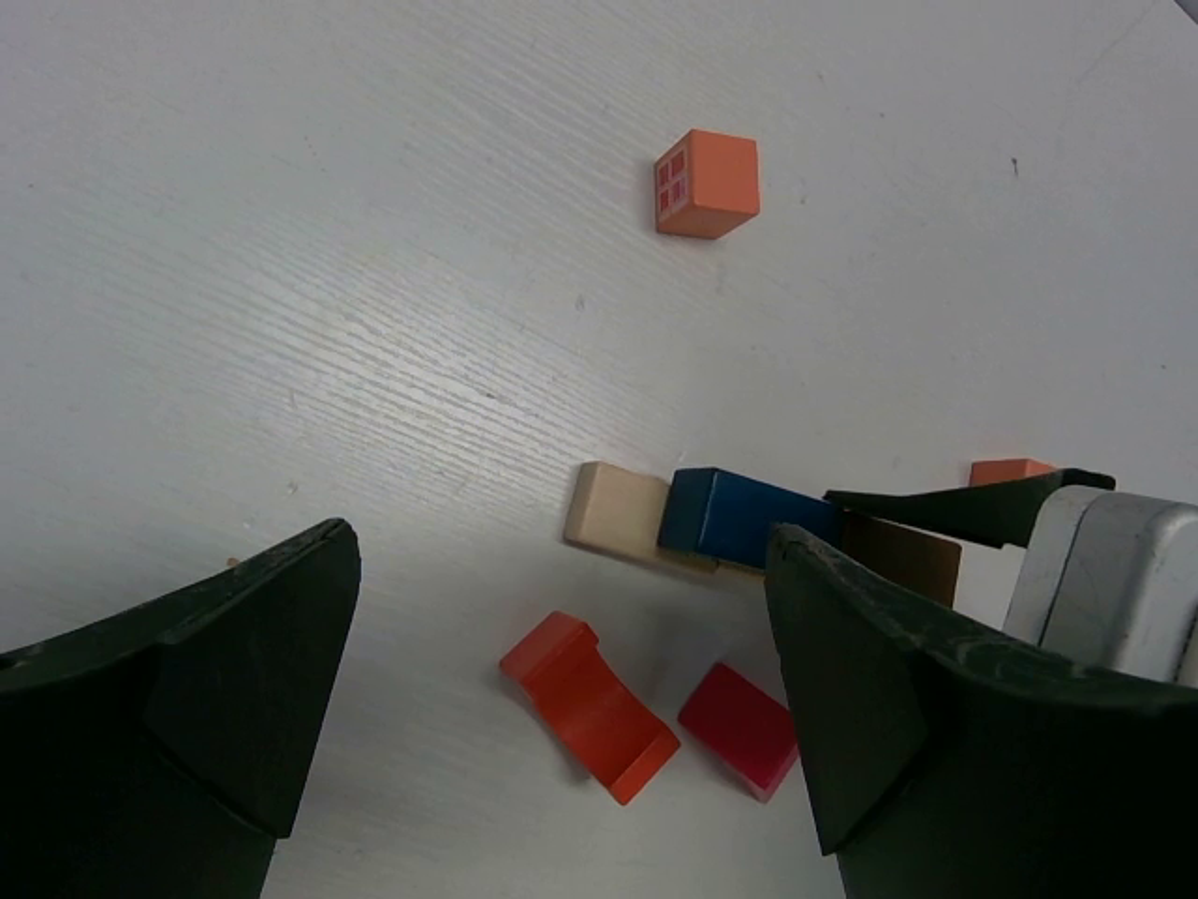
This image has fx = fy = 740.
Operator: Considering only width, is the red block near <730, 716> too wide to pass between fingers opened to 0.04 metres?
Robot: Nope
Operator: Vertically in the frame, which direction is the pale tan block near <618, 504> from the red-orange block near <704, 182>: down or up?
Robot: Down
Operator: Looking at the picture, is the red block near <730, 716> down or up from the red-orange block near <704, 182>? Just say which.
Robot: Down
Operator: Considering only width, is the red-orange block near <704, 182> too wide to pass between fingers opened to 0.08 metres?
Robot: Nope
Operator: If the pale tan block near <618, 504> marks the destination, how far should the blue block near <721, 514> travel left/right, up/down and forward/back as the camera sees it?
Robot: 0.034 metres left, 0.002 metres up, 0.019 metres forward
